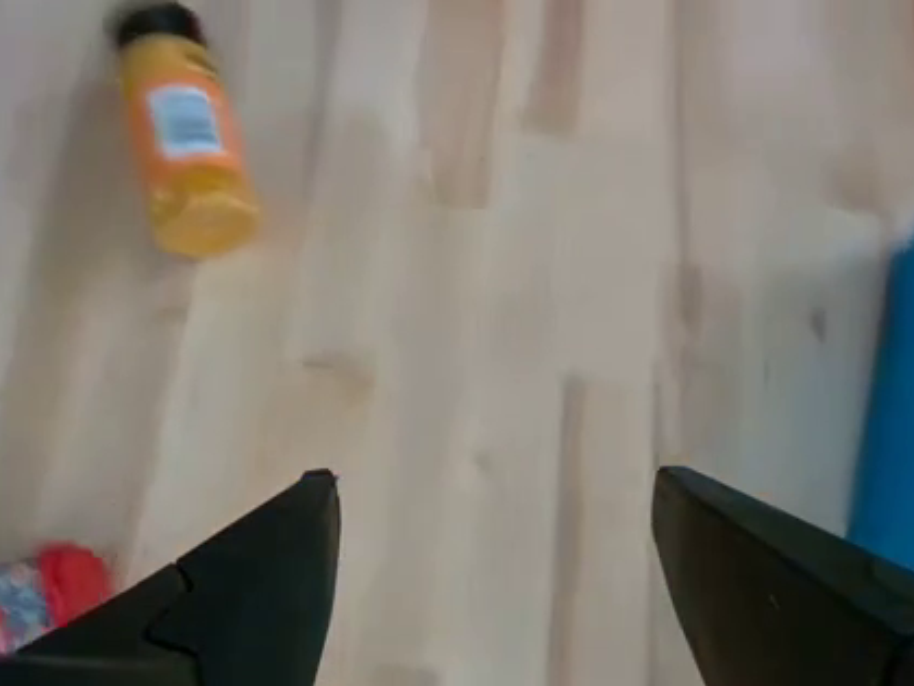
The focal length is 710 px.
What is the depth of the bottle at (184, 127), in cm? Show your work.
Actual size ≈ 4.5 cm
Opposite edges: (131, 141), (232, 116)
Size in the image = √((232 - 131)² + (141 - 116)²) = 104 px
Distance from the camera = focal length · actual size / size in the image = 710 · 4.5 / 104 = 30.7 cm
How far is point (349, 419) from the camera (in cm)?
31.8
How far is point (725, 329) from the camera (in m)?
0.347
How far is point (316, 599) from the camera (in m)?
0.092
